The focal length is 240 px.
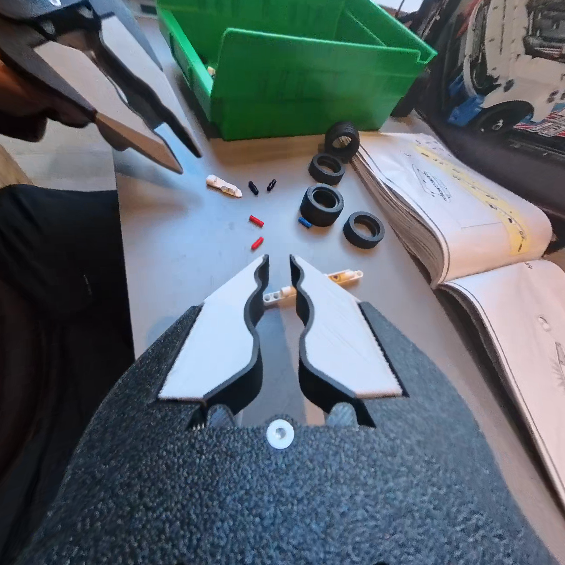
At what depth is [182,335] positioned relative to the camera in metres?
0.081

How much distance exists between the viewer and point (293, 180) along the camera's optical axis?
0.933ft

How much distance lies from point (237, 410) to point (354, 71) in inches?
14.19

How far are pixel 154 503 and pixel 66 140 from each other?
5.286ft

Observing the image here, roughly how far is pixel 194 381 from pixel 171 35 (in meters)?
0.402

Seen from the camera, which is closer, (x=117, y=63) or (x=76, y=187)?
(x=117, y=63)

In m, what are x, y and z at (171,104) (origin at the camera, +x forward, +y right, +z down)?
(0.197, -0.093, -0.148)

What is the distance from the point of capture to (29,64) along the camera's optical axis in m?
0.146

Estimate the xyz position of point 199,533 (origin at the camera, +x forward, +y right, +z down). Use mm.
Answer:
(39, -14, 41)

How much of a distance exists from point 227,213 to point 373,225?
0.161 metres

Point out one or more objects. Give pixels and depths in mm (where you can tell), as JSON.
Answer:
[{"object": "open instruction booklet", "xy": [458, 208], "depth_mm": 266}, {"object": "thick black rubber tyre", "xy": [321, 204]}, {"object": "small blue pin", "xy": [305, 222], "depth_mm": 250}, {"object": "white model car", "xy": [513, 70], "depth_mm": 321}]

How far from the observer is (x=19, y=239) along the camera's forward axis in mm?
268

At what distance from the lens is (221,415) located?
0.190 feet

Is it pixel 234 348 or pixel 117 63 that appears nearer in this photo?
pixel 234 348

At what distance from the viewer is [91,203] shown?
0.328 m

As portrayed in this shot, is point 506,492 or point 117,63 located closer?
point 506,492

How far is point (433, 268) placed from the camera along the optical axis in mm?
245

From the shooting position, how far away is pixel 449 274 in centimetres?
24.3
